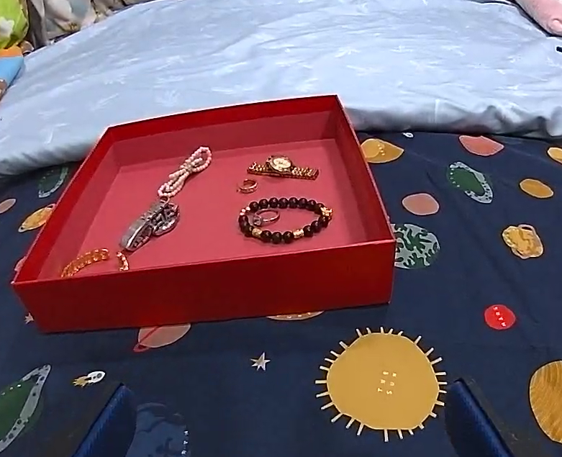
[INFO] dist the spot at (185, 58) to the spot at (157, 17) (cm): 42.6
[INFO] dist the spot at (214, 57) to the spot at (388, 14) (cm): 42.1
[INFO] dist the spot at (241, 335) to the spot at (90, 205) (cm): 20.9
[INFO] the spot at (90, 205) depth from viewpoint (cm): 37.9
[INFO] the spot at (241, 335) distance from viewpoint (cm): 26.0
